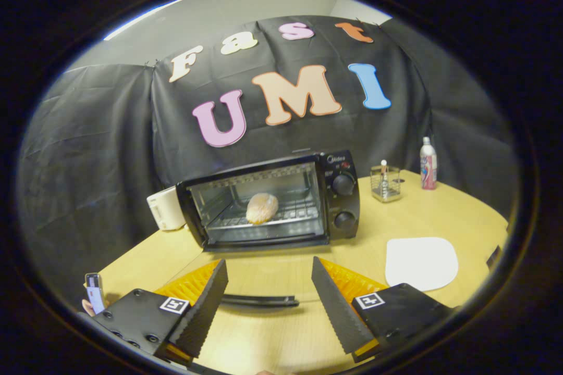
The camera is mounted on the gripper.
the round sugared bun located at 262,204 width across (inches): 2.2
the black toaster oven located at 327,211 z-depth (inches): 11.1
distance the black toaster oven located at 327,211 to the round sugared bun located at 262,204 (inches): 4.7
